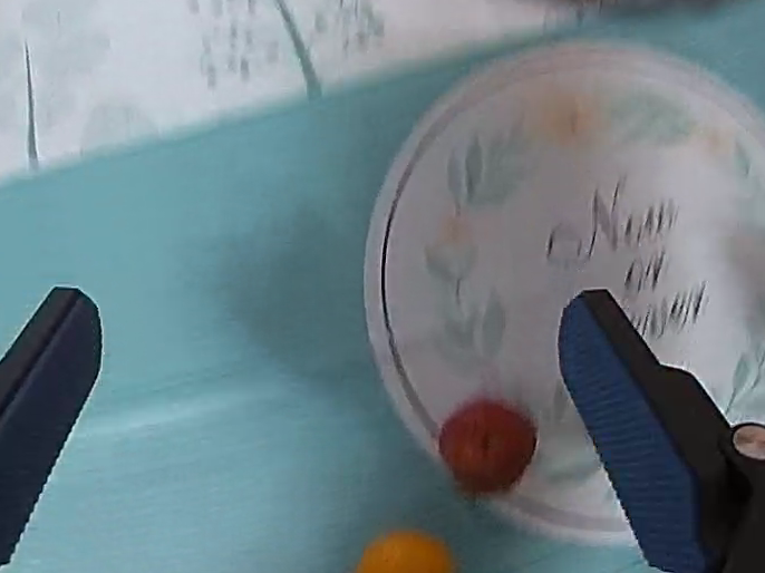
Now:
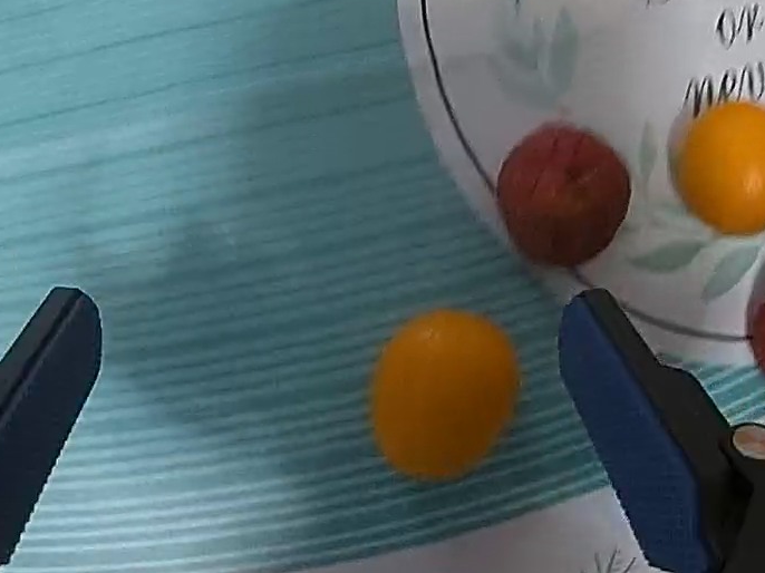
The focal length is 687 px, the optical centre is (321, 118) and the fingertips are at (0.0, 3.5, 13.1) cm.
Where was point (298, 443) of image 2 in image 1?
out of view
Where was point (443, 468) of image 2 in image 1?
out of view
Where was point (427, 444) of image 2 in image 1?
out of view
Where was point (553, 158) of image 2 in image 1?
[472, 430]
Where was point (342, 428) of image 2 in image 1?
out of view
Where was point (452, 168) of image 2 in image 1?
[407, 423]
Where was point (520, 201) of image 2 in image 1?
[450, 458]
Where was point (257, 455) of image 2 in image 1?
out of view
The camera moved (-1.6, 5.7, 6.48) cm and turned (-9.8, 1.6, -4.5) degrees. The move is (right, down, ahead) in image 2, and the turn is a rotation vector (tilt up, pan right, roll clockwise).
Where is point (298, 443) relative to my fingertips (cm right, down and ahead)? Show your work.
Same point in image 1: out of view, so can't triangulate
Depth by eye ≈ 15.0 cm
Right of the camera ≈ -0.5 cm
Down from the camera ≈ 7.7 cm
Offset = (right, down, depth) − fingertips = (-0.5, 7.7, 15.0) − (0.0, 3.5, 13.1) = (-0.5, 4.2, 1.9) cm
If I closed now, would that point be between the fingertips? no
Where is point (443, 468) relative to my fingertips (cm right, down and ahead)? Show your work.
Same point in image 1: out of view, so can't triangulate
Depth by eye ≈ 12.7 cm
Right of the camera ≈ 2.5 cm
Down from the camera ≈ 7.2 cm
Offset = (right, down, depth) − fingertips = (2.5, 7.2, 12.7) − (0.0, 3.5, 13.1) = (2.5, 3.7, -0.4) cm
If I closed now, would that point be between the fingertips? no
